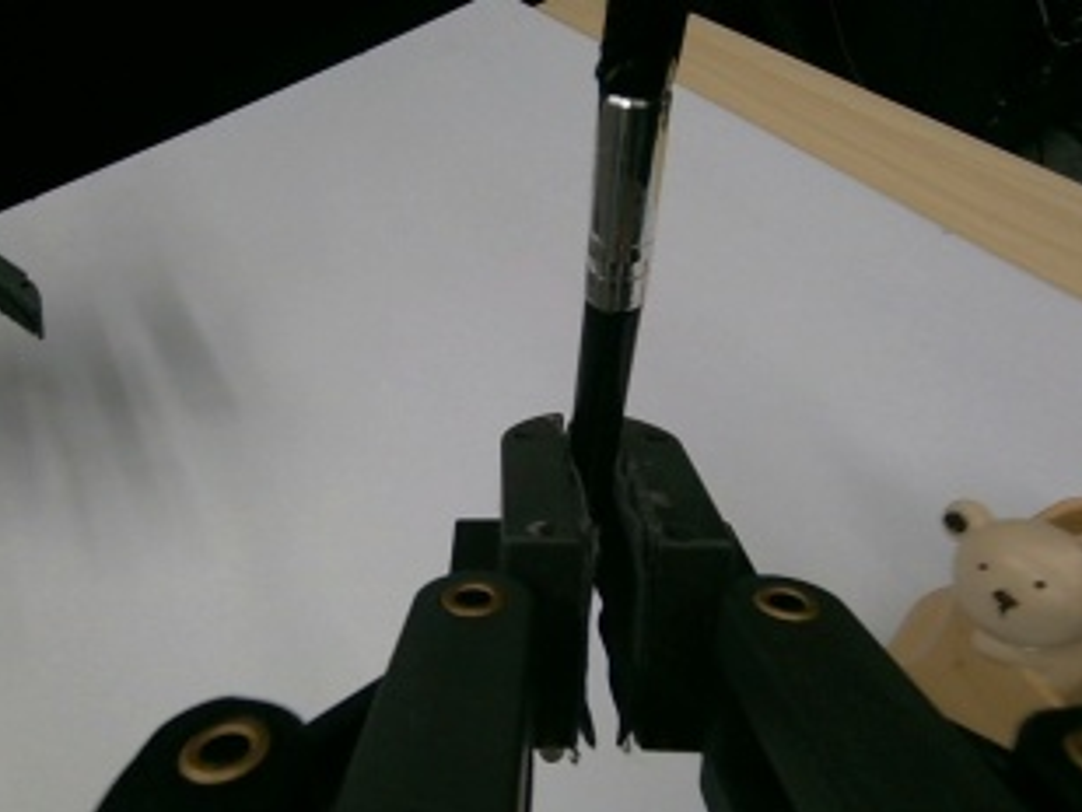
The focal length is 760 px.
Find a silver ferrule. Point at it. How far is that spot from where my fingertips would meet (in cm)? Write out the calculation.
Where the fingertips would meet: at (566, 478), depth ≈ 11.2 cm
Silver ferrule: at (635, 117), depth ≈ 6.9 cm
Forward = object depth - fingertip depth = 6.9 - 11.2 = -4.3 cm
Right of the fingertips ≈ 0.3 cm
Down from the fingertips ≈ -3.6 cm
Straight-line distance = √(forward² + right² + down²) = √((-4.3)² + 0.3² + (-3.6)²) = 5.6 cm
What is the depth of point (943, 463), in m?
0.278
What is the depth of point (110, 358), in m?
0.397
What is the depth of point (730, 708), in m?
0.072
